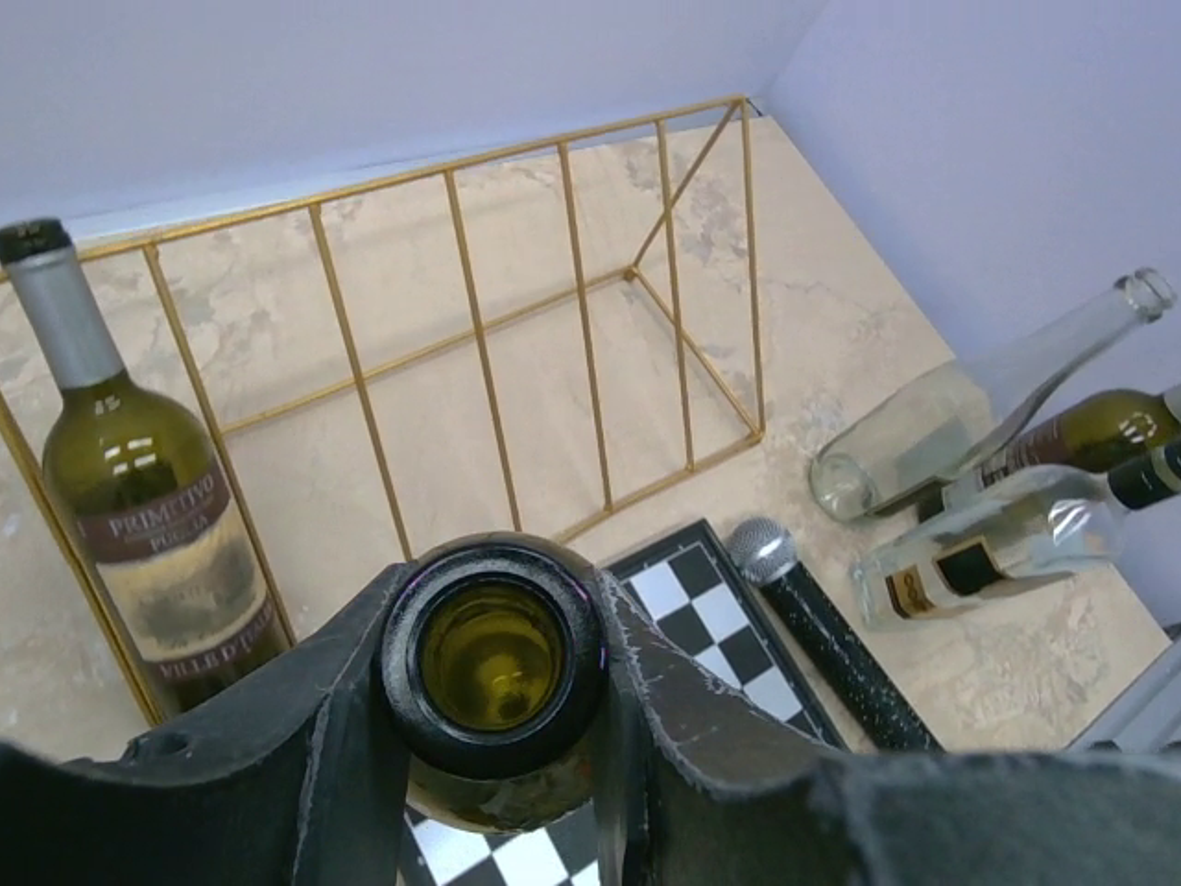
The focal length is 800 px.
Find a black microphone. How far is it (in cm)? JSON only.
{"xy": [763, 552], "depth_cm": 60.1}
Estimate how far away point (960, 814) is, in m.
0.032
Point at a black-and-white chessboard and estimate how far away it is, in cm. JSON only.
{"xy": [679, 576], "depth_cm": 59.6}
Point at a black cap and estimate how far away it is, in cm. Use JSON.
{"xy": [28, 239], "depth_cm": 31.9}
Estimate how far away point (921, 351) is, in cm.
83.5
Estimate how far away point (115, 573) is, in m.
0.361
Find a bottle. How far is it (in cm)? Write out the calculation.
Location: (964, 407)
Endpoints: (819, 504), (1162, 279)
Apparent size = sqrt((1162 - 819)^2 + (504 - 279)^2) = 410 px
Actual size ≈ 29.8 cm
Depth = focal length * actual size / apparent size = 800 * 29.8 / 410 = 58.1 cm
